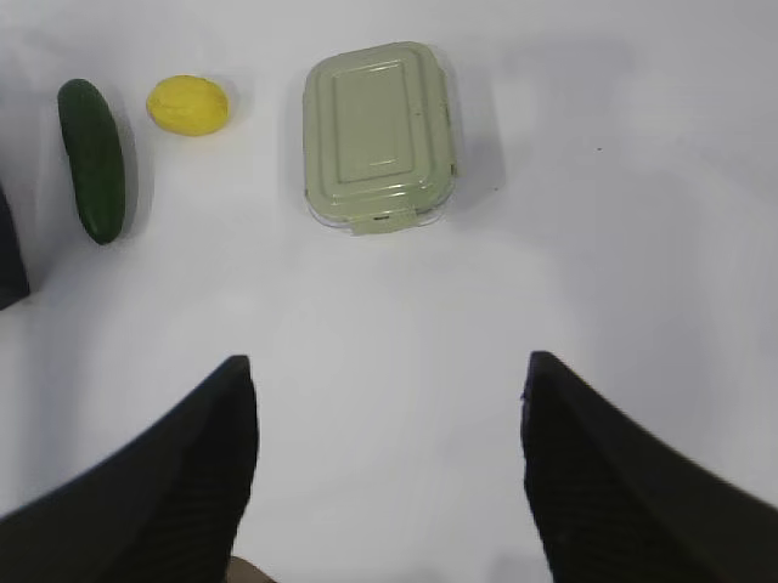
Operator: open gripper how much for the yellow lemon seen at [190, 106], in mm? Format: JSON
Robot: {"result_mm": 65}
